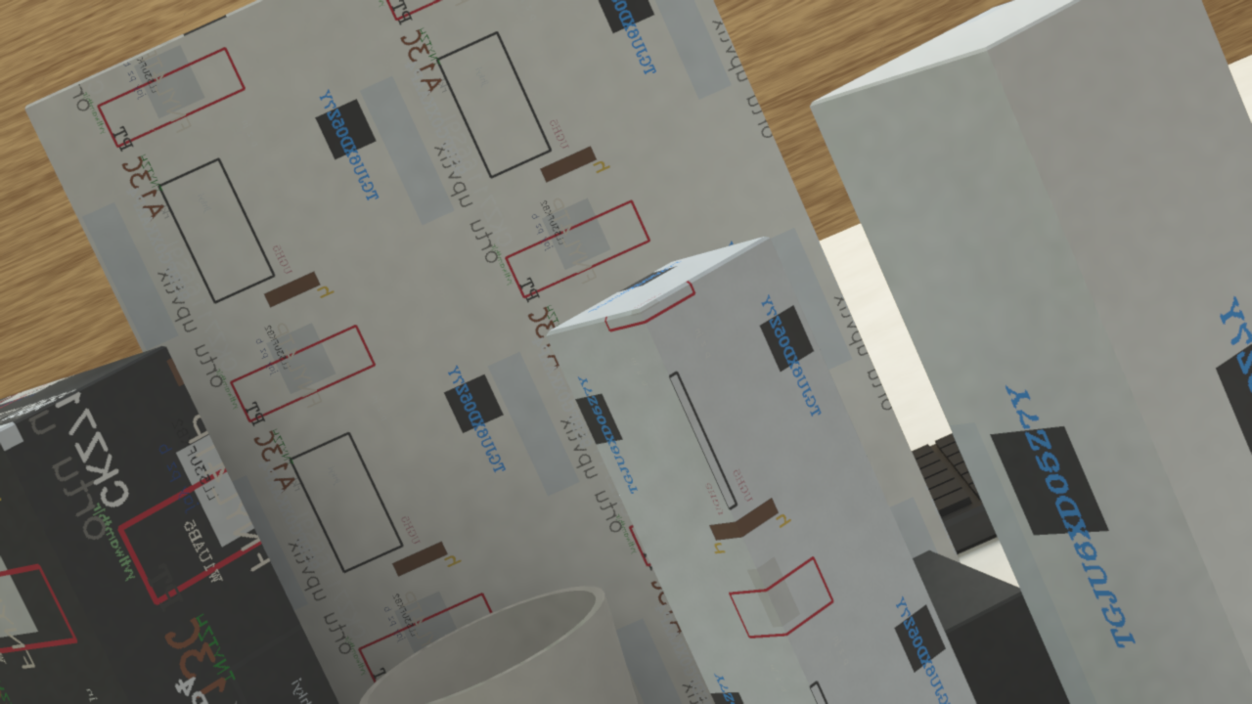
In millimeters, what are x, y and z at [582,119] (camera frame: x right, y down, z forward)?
(-14, -73, 791)

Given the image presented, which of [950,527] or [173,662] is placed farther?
[950,527]

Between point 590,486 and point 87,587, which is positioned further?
point 590,486

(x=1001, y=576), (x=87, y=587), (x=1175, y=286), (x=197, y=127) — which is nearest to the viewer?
(x=1175, y=286)

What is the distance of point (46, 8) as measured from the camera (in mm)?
3527

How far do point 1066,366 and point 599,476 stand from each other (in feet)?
0.746

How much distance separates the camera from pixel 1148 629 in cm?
63.5

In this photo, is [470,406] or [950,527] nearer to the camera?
[470,406]

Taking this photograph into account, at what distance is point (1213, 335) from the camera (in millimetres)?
617

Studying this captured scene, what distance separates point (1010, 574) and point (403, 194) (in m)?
0.271

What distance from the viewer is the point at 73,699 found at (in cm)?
74.7

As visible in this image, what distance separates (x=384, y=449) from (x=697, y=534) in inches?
9.75

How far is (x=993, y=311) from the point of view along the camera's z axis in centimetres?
62.8

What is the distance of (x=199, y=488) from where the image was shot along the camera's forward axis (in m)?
0.744

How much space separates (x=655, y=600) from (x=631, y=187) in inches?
5.29

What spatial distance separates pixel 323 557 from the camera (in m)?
0.808

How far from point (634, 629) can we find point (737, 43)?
2.781m

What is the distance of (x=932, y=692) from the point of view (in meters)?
0.589

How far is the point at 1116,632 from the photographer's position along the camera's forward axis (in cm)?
64.6

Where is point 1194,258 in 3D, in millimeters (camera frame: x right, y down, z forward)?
(140, -23, 617)

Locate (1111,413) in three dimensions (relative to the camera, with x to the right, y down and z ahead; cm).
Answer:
(11.8, 1.5, 61.0)

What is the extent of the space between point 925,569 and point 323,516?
197 millimetres

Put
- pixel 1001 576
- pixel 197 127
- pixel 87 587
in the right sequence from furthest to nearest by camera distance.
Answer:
pixel 1001 576
pixel 197 127
pixel 87 587
